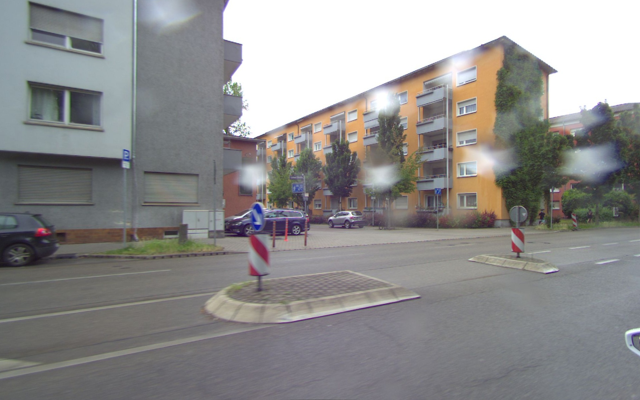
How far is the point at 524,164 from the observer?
29.8 metres

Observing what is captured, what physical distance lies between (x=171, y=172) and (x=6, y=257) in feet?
24.0

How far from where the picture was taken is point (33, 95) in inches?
512

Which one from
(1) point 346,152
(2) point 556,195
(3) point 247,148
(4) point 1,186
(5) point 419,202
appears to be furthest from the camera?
(2) point 556,195

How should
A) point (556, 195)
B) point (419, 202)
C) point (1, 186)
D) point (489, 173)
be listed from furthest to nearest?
point (556, 195) → point (419, 202) → point (489, 173) → point (1, 186)

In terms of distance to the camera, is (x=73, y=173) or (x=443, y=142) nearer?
(x=73, y=173)

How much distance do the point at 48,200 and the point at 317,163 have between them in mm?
35786

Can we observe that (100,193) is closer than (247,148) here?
Yes

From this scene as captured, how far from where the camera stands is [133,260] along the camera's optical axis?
893cm

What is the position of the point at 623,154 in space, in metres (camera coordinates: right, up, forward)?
(32.59, 4.74, 35.07)

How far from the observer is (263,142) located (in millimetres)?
66221

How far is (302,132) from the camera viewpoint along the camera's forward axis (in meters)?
50.0

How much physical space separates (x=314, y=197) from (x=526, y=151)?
29.3 m

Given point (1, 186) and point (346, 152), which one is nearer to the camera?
point (1, 186)

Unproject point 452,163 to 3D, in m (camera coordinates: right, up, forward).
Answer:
(12.58, 3.34, 31.15)

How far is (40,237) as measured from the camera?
9.49 metres

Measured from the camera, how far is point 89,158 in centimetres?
1377

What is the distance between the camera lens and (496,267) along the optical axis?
28.1 feet

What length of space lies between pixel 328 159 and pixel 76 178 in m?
28.8

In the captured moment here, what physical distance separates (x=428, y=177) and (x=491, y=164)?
5617mm

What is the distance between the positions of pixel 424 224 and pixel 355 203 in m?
15.4

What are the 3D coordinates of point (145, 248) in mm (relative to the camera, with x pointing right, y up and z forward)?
(-5760, -1538, 10915)

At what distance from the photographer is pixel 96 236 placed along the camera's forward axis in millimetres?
13835
